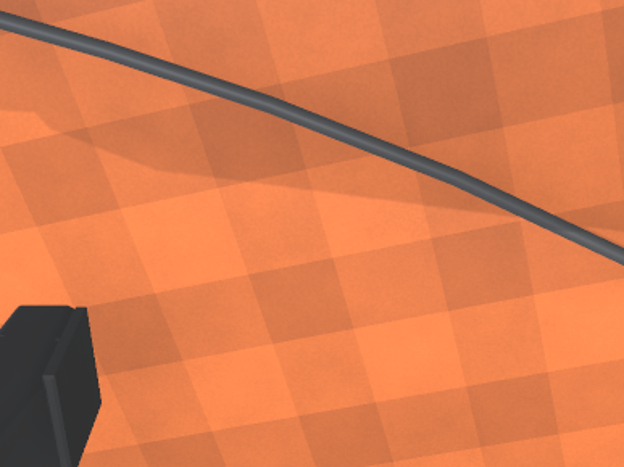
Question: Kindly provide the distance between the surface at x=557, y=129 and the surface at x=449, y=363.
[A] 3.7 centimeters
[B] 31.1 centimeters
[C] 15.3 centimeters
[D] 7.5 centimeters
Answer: [D] 7.5 centimeters

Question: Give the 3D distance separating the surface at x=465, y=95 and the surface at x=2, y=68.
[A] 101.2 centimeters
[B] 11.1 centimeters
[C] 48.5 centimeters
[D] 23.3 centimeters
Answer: [B] 11.1 centimeters

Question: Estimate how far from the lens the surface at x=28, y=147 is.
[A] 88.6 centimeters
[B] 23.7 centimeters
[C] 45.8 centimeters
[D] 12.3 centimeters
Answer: [B] 23.7 centimeters

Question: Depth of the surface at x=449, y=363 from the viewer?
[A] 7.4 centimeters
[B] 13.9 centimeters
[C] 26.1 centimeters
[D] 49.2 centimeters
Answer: [C] 26.1 centimeters

